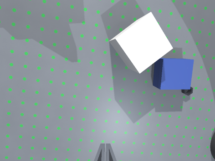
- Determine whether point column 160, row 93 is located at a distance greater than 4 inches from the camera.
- yes
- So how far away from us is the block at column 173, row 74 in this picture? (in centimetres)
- 18.2 centimetres
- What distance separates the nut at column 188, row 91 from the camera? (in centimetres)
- 21.2 centimetres
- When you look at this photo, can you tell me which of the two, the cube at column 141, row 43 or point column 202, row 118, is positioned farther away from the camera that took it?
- point column 202, row 118
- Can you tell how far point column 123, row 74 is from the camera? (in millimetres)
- 197 millimetres
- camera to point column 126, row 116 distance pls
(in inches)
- 8.3 inches
